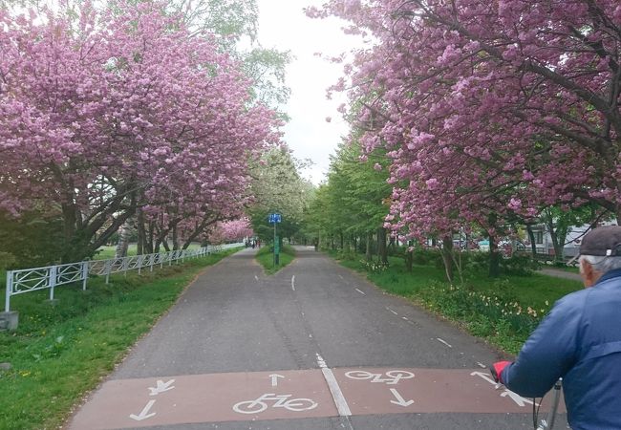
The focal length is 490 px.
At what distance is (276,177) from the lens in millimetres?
32062

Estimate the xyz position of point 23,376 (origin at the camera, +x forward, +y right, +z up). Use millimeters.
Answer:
(6977, -4057, -2288)

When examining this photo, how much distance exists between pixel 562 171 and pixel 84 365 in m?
9.16

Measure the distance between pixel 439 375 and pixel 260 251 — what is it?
4522 centimetres

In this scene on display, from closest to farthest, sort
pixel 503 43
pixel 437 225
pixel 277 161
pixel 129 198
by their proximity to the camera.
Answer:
pixel 503 43 < pixel 437 225 < pixel 129 198 < pixel 277 161

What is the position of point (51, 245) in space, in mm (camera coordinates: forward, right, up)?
(15938, -8373, -971)

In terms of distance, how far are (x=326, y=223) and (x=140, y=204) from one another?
21.7 m

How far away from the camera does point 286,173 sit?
110 feet

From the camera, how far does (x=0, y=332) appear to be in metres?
10.2

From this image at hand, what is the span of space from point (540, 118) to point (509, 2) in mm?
2412

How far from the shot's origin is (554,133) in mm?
9219

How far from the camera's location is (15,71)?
1349cm

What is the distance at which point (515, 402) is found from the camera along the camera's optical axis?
589 centimetres

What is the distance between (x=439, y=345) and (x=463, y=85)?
4858mm

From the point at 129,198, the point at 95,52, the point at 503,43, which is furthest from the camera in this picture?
the point at 129,198

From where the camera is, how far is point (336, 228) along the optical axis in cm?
3422

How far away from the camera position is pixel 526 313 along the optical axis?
10.6 m

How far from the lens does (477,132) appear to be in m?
8.45

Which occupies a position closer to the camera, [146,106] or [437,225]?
[437,225]

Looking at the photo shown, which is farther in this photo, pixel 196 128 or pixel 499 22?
pixel 196 128

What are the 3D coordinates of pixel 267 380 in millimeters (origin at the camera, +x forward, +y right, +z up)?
(6785, -597, -2278)

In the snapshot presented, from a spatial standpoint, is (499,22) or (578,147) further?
(578,147)

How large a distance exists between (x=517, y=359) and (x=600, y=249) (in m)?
0.62
